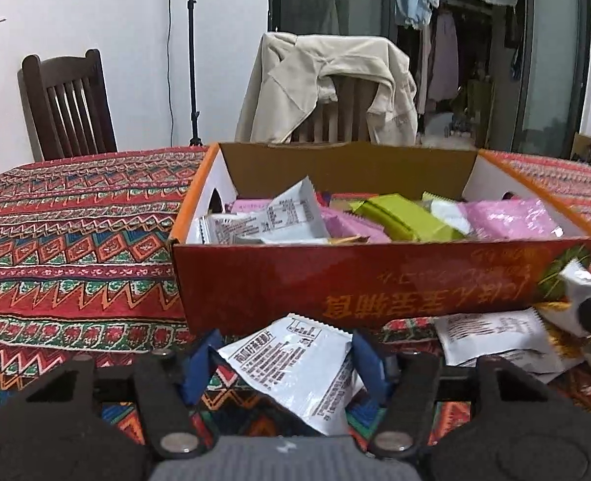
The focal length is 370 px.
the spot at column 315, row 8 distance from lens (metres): 1.718
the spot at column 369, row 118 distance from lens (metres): 1.140
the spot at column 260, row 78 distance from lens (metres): 1.085
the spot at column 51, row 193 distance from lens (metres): 0.448
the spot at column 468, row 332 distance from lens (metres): 0.218
